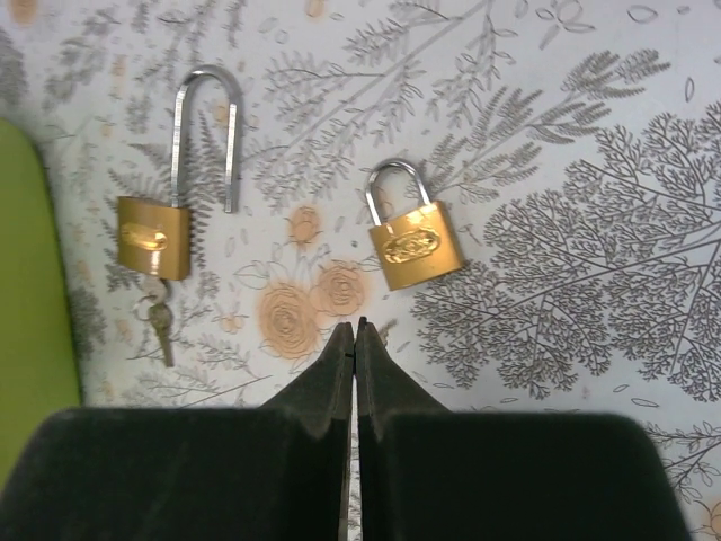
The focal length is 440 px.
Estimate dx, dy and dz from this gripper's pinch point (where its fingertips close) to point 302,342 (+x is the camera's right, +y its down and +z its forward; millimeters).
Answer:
(-31, 18, 99)

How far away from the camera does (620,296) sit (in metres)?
0.172

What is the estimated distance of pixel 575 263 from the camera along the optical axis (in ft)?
0.582

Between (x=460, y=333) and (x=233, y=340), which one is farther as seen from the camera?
(x=233, y=340)

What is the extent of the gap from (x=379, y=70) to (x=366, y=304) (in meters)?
0.112

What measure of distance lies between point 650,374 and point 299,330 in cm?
16.7

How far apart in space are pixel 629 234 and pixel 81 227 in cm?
35.2

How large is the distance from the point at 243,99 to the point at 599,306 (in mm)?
203

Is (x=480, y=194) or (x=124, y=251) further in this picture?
(x=124, y=251)

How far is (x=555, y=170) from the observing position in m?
0.175

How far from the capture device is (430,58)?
191 mm

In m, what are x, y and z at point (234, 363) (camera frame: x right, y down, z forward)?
(-0.079, 0.055, 0.276)

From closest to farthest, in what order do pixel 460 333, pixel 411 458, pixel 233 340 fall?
pixel 411 458, pixel 460 333, pixel 233 340

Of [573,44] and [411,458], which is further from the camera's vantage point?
[573,44]

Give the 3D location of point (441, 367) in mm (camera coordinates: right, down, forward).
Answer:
(38, 44, 212)

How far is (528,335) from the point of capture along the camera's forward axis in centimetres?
19.1

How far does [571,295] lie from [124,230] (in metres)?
0.261

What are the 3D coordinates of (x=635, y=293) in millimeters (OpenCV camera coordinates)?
(106, 7, 169)

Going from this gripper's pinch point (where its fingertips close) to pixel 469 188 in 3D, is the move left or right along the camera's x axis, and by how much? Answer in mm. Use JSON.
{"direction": "right", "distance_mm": 48}

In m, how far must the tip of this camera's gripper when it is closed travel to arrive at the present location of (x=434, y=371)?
0.079

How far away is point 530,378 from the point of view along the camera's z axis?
0.634ft

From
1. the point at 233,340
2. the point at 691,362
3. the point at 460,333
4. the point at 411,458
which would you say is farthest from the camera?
the point at 233,340

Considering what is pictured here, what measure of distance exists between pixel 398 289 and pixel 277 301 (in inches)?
3.18

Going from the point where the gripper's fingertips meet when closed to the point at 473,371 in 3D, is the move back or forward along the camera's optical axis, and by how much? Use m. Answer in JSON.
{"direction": "forward", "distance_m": 0.056}

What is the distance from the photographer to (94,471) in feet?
0.104

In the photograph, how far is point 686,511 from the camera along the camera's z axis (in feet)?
0.567

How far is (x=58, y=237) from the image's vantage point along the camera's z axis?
34.4 cm
